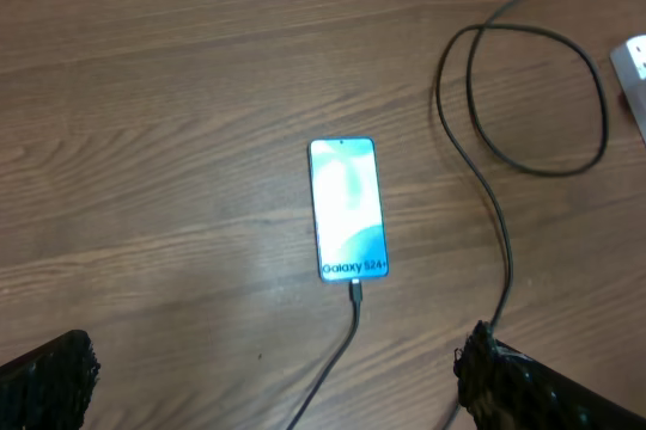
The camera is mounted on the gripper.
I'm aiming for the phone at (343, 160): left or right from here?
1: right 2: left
1
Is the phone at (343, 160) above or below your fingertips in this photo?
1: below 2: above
2
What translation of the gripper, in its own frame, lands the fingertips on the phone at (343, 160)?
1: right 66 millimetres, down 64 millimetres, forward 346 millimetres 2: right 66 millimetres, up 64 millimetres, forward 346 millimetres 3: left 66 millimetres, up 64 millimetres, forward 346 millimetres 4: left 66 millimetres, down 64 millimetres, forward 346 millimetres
1
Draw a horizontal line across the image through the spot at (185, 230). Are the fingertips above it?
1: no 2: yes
1
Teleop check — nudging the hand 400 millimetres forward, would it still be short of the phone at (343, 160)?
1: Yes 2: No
2
